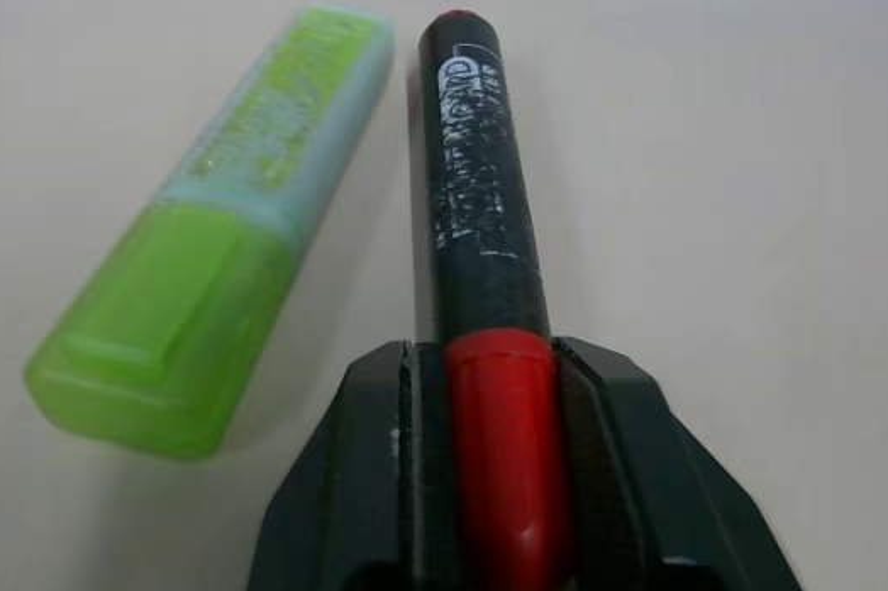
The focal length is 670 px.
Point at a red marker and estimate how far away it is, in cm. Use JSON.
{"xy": [480, 214], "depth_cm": 10.7}
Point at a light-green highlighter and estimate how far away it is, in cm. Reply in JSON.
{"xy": [224, 288], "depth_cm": 9.6}
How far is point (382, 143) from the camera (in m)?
0.146
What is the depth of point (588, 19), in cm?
19.6
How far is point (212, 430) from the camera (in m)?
0.093
